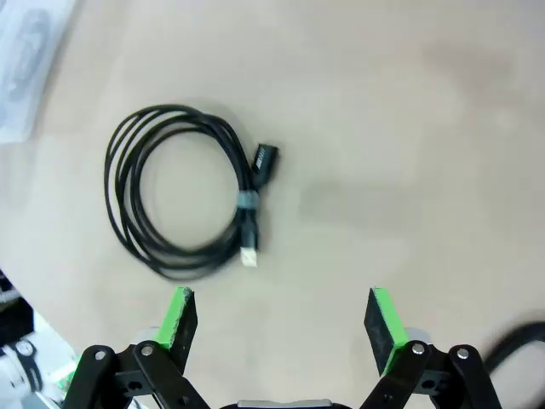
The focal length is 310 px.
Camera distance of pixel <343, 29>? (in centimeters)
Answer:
approx. 21.8 cm
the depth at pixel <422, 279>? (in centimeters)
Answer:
approx. 22.0 cm
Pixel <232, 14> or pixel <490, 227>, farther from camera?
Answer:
pixel <232, 14>
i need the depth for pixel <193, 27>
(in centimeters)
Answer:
approx. 25.8 cm
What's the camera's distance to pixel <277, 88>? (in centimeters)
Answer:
approx. 24.0 cm
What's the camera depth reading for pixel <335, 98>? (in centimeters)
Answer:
approx. 22.7 cm
